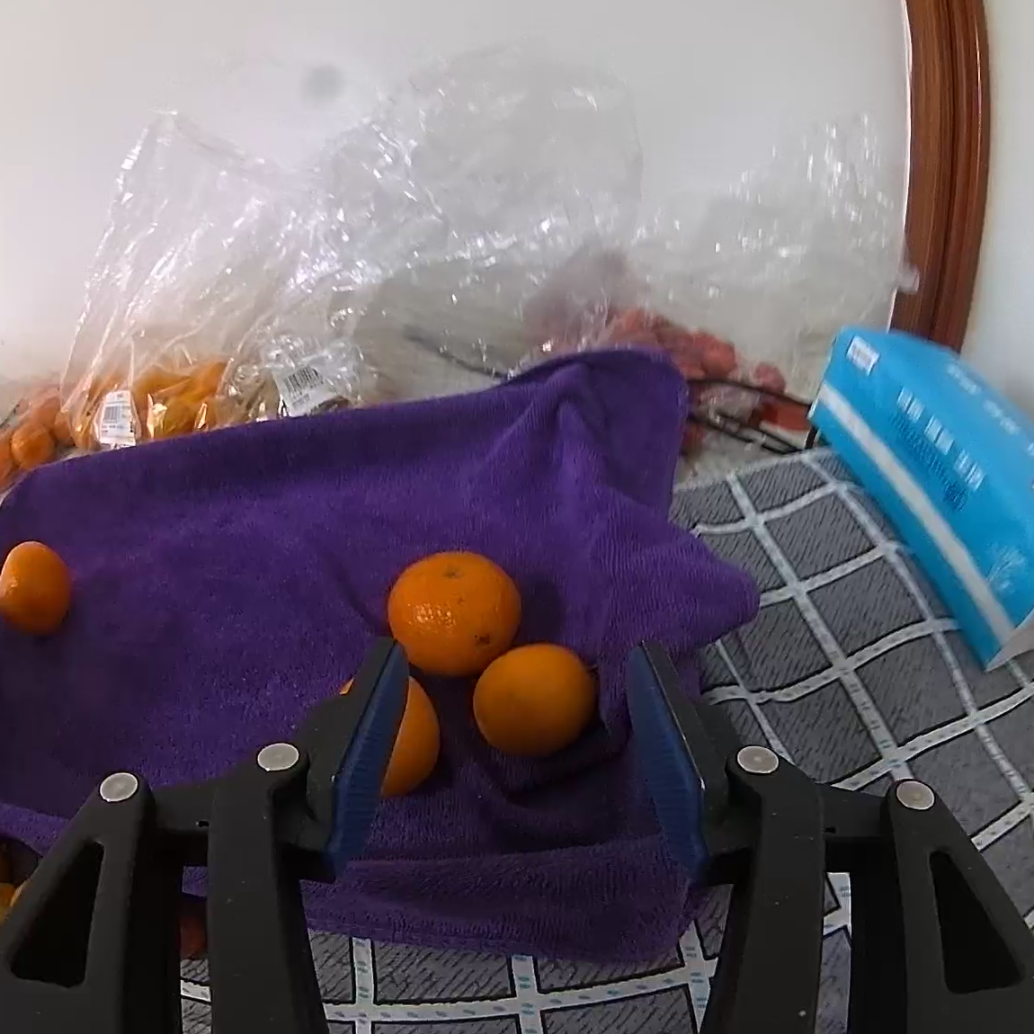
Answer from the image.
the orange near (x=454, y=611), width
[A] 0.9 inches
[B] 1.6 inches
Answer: B
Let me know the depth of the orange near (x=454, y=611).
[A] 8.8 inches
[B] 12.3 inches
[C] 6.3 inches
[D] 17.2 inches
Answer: C
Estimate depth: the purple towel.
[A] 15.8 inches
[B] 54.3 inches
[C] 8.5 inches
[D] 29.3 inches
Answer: C
